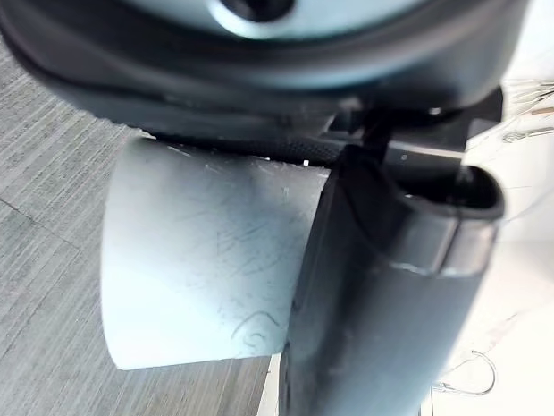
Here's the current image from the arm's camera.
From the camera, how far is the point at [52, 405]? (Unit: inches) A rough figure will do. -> 25
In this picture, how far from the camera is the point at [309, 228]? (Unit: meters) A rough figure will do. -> 0.09
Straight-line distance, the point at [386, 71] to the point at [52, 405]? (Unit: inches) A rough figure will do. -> 37
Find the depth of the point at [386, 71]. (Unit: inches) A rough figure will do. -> 2
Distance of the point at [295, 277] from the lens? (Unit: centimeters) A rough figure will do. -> 8
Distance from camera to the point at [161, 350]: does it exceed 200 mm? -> no
